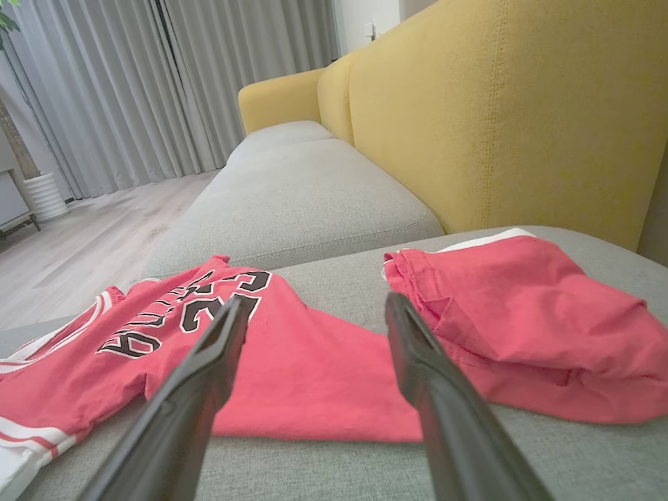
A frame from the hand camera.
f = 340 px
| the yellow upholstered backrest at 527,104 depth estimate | 19 in |
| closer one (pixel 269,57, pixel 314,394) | pixel 314,394 |
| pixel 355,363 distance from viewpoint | 9 in |
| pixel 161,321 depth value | 12 in |
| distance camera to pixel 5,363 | 12 in |
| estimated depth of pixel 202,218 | 28 in |
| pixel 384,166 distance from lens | 40 in |
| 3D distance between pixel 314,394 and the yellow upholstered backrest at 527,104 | 19 in |
